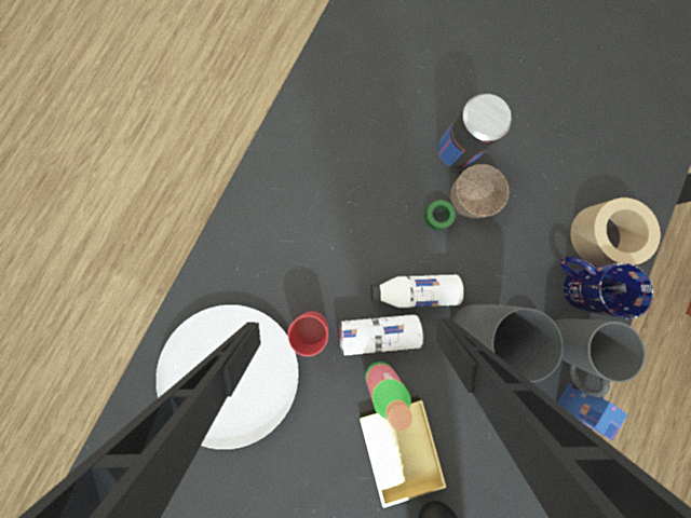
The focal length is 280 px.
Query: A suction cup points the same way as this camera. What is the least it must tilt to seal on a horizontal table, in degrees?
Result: 5°.
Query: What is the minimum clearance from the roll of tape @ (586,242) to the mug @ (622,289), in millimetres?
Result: 9 mm.
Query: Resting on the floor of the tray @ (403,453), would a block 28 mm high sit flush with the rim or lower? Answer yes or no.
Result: No.
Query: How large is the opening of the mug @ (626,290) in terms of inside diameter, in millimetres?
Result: 83 mm.
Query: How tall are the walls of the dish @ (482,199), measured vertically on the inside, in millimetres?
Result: 31 mm.
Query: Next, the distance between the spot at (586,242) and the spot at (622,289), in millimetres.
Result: 98 mm.
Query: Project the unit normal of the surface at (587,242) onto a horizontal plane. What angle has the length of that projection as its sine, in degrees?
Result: 90°.
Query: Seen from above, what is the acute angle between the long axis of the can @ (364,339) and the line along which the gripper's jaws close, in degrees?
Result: 4°.
